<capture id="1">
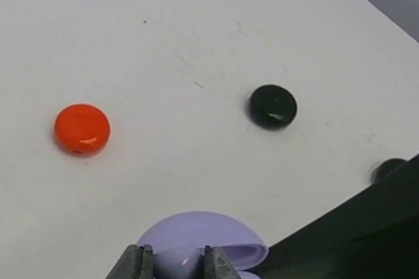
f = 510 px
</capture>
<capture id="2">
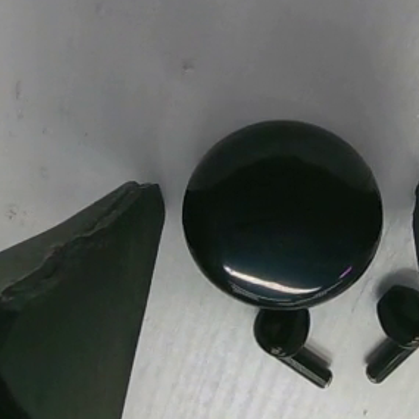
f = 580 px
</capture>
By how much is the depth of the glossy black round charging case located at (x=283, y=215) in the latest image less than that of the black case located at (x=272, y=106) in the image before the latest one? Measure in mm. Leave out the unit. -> 364
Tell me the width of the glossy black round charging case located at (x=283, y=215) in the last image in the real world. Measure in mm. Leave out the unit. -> 48
